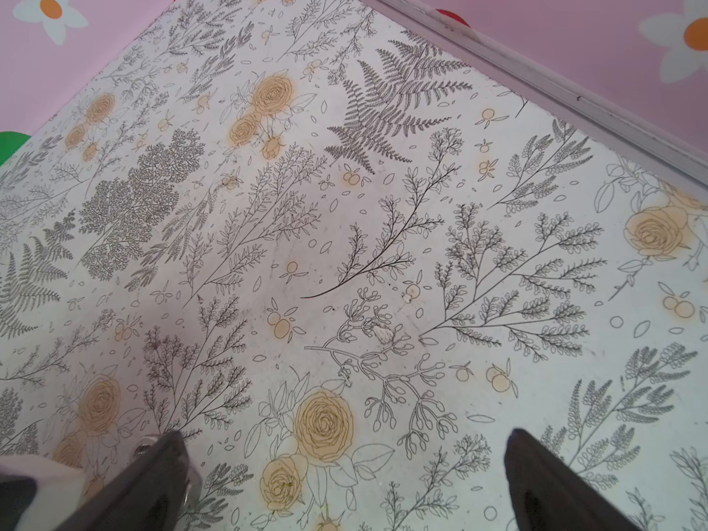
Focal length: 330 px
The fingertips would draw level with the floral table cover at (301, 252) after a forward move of 163 mm.
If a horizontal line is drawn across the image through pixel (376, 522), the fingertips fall above it.
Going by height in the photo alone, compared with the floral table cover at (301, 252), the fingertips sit lower.
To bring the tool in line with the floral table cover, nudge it left.
